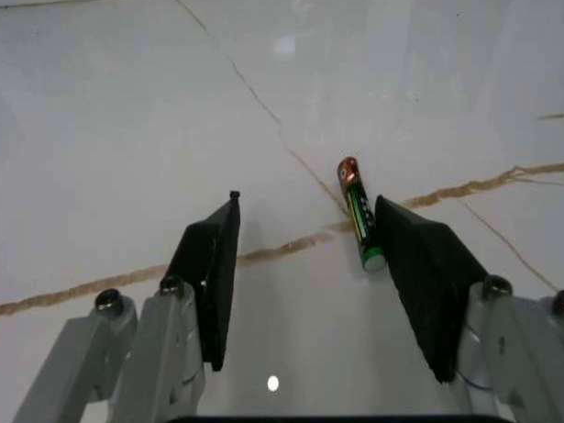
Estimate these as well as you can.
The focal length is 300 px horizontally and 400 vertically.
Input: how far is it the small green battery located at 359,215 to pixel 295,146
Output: 5.6cm
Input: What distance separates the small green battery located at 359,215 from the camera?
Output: 12.9cm
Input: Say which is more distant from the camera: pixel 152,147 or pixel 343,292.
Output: pixel 152,147
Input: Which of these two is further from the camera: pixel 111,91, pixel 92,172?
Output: pixel 111,91
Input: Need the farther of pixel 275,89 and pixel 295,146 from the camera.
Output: pixel 275,89
